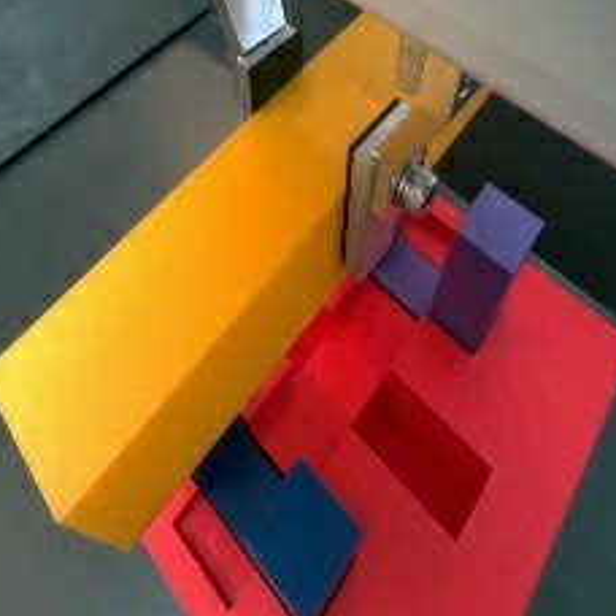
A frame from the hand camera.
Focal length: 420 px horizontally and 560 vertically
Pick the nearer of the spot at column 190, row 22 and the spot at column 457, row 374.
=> spot at column 457, row 374
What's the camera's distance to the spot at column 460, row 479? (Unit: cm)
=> 23.6
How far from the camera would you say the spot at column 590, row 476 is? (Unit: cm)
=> 25.9
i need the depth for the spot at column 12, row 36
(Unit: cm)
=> 36.7
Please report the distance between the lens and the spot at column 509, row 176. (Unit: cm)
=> 30.8
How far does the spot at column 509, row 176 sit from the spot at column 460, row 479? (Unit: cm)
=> 17.2
